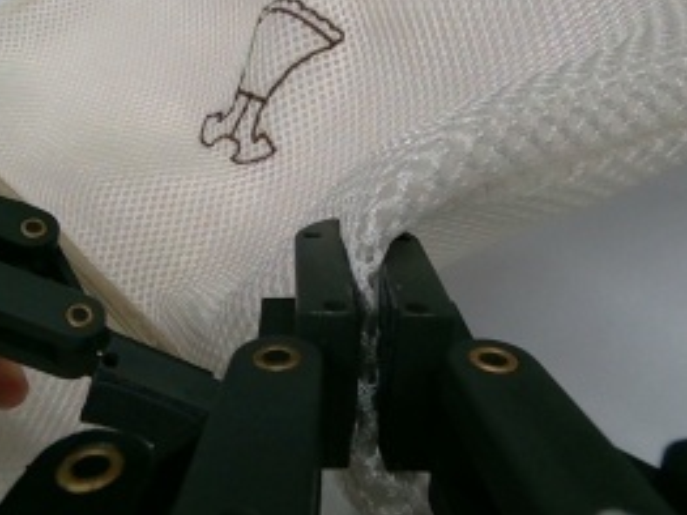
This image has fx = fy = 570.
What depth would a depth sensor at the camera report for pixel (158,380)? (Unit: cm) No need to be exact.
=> approx. 9 centimetres
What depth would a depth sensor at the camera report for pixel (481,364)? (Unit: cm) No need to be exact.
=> approx. 7 centimetres
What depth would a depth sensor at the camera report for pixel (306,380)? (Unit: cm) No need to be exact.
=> approx. 7 centimetres
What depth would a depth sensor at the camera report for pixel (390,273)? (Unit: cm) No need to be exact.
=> approx. 9 centimetres
